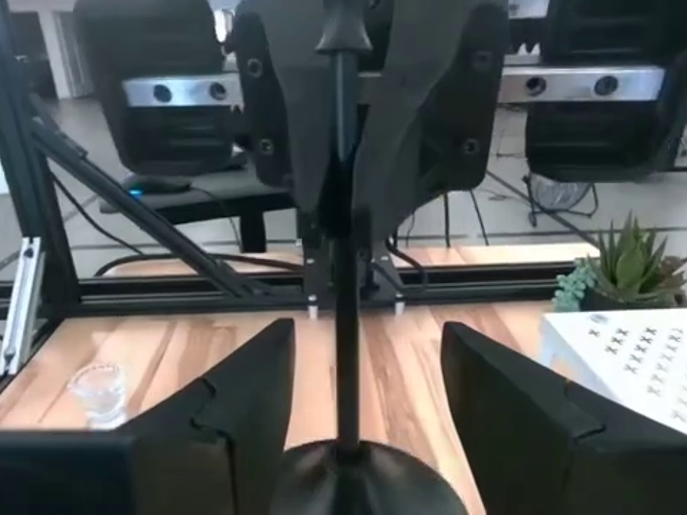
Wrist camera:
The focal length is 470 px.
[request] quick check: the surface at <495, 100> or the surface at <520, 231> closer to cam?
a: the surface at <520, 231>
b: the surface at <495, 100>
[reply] b
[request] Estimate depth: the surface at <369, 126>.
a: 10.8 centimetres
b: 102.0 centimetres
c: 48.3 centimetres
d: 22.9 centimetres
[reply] a
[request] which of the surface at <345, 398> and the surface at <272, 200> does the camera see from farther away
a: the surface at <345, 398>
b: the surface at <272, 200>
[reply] b
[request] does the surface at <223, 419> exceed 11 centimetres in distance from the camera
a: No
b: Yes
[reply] a
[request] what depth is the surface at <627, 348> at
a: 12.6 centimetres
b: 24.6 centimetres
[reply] b
